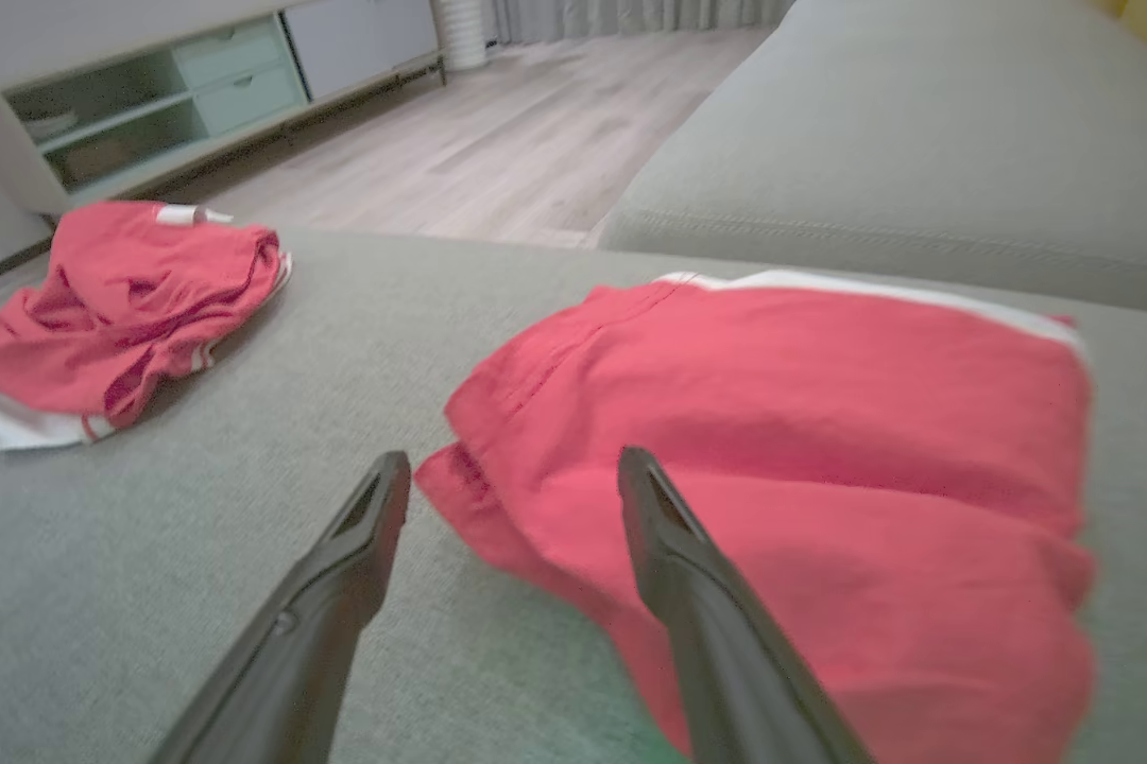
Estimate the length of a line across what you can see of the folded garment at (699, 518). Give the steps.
Actual size ≈ 15.9 cm
Endpoints: (444, 518), (1083, 518)
Size in pixels = 1083 − 444 = 639 px
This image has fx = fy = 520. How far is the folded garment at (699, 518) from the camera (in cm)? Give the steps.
Depth = focal length × actual size / size in pixels = 520 × 15.9 / 639 = 12.9 cm
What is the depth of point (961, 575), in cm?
10.4
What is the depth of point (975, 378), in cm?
14.0
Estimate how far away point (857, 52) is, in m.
0.641
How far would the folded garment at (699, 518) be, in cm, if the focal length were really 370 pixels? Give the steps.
Depth = focal length × actual size / size in pixels = 370 × 15.9 / 639 = 9.2 cm
